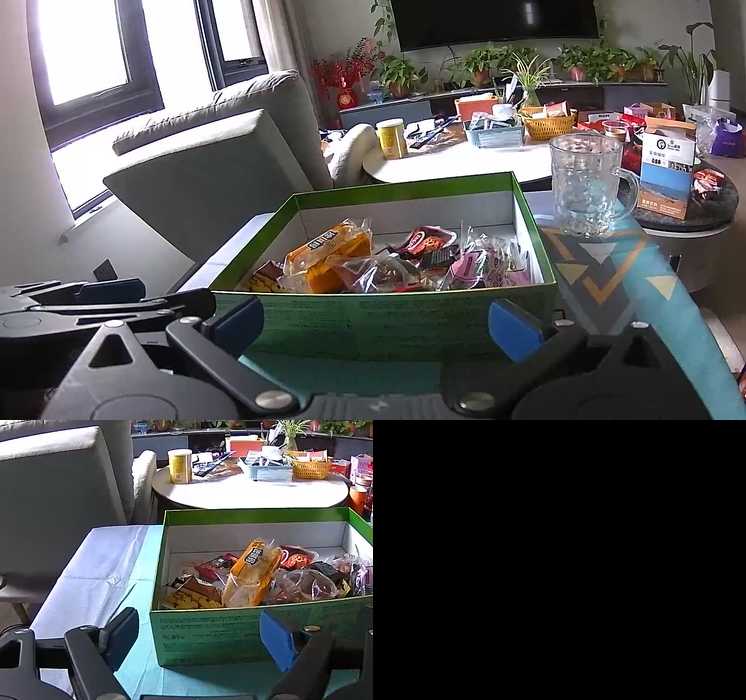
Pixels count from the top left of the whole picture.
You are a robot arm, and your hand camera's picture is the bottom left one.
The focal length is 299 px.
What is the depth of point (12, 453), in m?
0.512
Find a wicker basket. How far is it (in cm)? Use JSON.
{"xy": [310, 468], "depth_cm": 106.9}
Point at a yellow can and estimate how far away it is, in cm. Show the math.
Position in the image: (179, 465)
Edges: (179, 449), (179, 484)
Size in pixels = 484 - 449 = 35 px
Real size ≈ 12.5 cm
Distance from the camera = focal length × real size / size in pixels = 299 × 12.5 / 35 = 106.8 cm
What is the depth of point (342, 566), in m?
0.331
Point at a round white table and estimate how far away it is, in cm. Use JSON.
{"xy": [249, 492], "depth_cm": 94.5}
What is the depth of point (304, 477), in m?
1.091
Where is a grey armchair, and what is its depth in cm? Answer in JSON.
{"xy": [38, 485], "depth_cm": 57.8}
